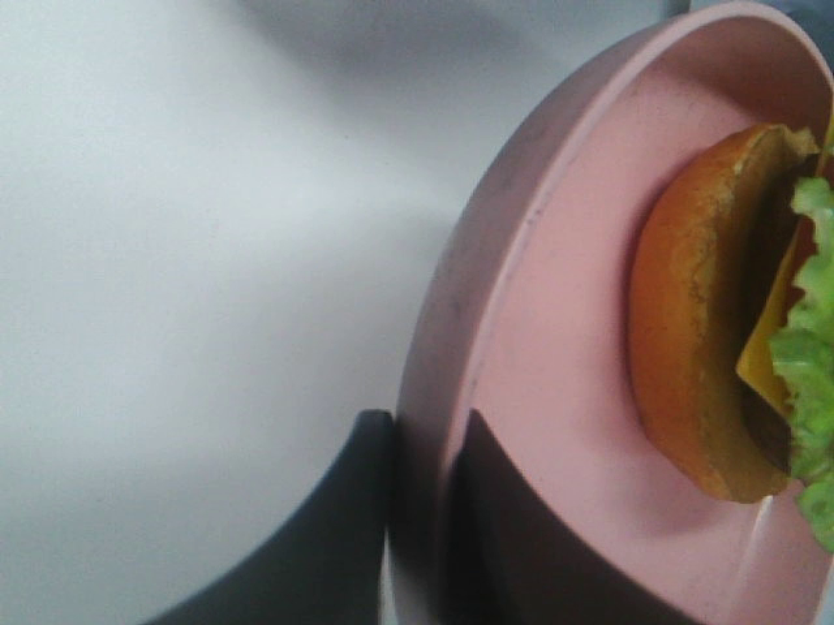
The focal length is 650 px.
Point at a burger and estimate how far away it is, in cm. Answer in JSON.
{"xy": [709, 352], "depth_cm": 14.8}
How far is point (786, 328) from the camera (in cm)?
13.1
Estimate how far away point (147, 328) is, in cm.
21.7
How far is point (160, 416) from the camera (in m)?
0.220
